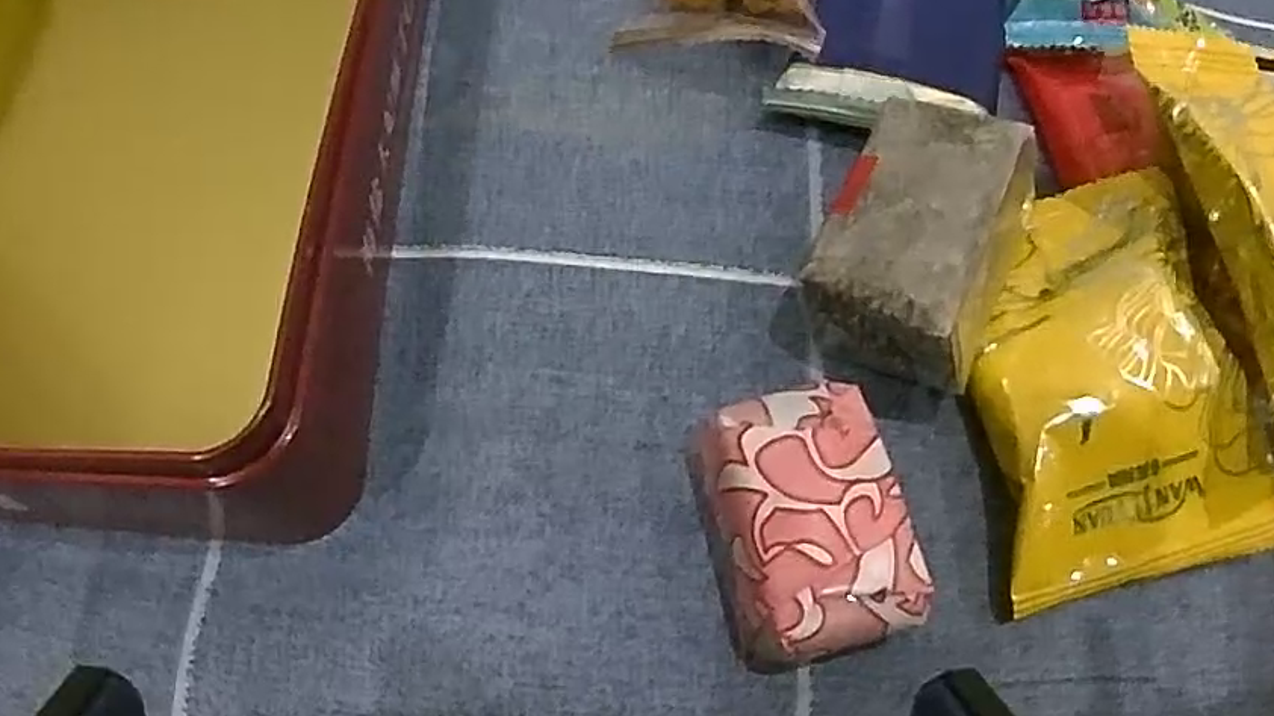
**Question:** The pink patterned packet @ (807,515) vs the yellow foil packet @ (1109,392): which one is larger in actual size?
1: the pink patterned packet 2: the yellow foil packet
**Answer:** 2

**Question:** Moving the yellow foil packet @ (1109,392) toward the pink patterned packet @ (807,515): is that a move to the left or to the right in this view?
1: left 2: right
**Answer:** 1

**Question:** To head to the yellow foil packet @ (1109,392), should the pink patterned packet @ (807,515) move down or up in the image?
1: down 2: up
**Answer:** 2

